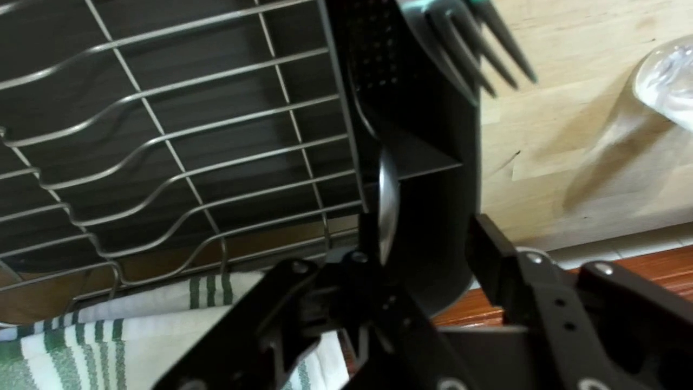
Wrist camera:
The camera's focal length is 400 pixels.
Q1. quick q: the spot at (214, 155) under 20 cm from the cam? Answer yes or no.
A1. No

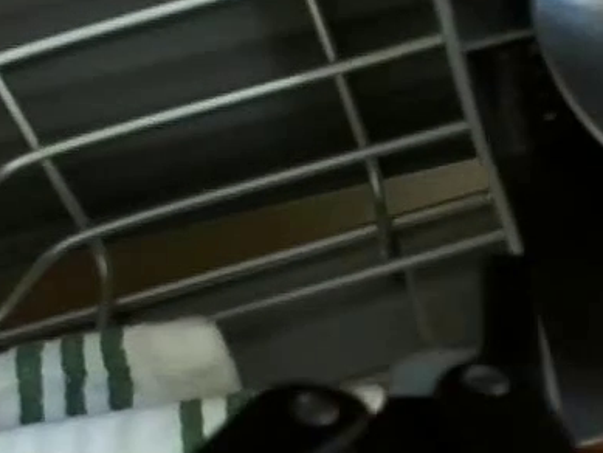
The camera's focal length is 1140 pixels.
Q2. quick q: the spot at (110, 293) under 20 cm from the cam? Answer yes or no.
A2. No

